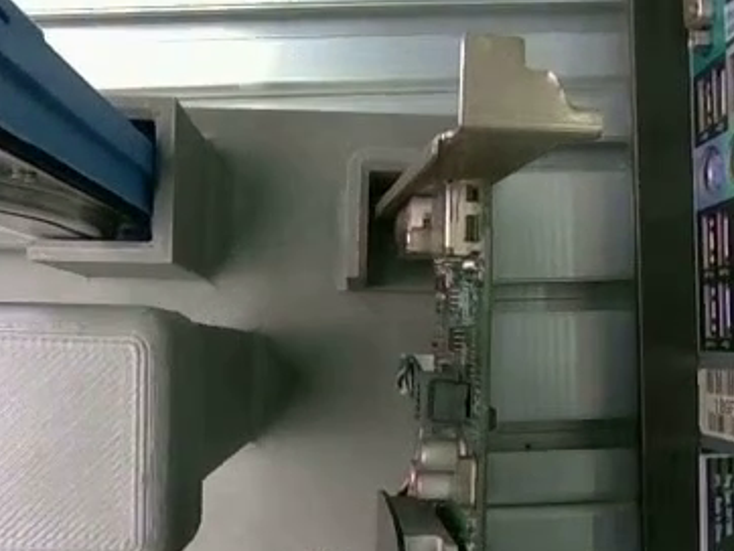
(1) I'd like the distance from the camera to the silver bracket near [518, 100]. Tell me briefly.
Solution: 104 mm, roughly.
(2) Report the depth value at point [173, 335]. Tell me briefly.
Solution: Estimated at 84 mm.
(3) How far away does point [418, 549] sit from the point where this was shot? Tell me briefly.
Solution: 148 mm, roughly.
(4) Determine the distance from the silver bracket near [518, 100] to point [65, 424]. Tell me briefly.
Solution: Estimated: 67 mm.
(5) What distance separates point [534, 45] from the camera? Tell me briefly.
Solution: Roughly 232 mm from the viewpoint.
